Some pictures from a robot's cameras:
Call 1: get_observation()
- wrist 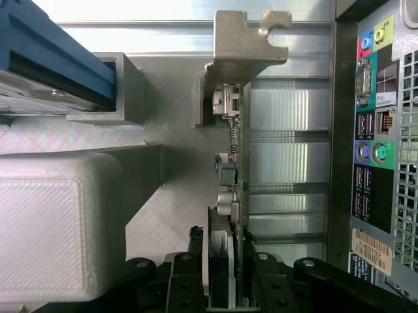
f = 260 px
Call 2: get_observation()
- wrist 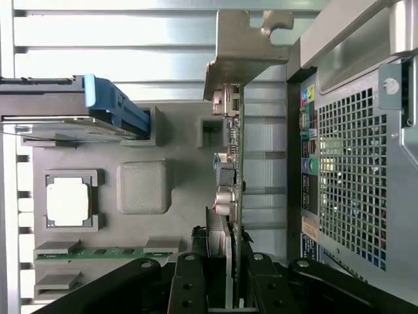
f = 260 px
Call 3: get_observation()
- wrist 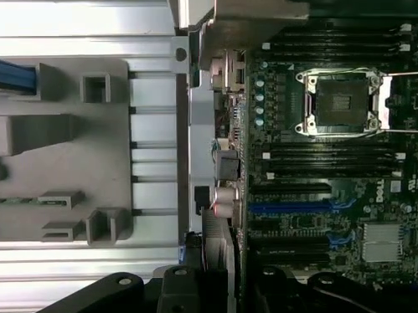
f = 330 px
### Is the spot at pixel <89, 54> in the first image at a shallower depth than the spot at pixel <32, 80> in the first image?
No.

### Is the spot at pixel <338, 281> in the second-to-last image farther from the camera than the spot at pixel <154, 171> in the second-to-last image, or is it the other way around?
spot at pixel <154, 171> in the second-to-last image

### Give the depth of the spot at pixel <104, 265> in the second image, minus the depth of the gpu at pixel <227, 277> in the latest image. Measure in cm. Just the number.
15.9

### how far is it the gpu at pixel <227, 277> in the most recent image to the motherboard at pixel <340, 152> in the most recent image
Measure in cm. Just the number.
29.0

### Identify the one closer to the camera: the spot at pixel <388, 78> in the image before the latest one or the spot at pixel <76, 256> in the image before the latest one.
spot at pixel <388, 78> in the image before the latest one

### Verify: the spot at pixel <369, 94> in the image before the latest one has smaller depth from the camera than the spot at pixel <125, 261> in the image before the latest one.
Yes.

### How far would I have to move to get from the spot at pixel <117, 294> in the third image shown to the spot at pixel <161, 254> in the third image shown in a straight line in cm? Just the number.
31.5

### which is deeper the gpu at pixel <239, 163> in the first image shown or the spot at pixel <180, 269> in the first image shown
gpu at pixel <239, 163> in the first image shown

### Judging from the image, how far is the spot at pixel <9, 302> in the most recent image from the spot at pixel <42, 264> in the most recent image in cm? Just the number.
6.5

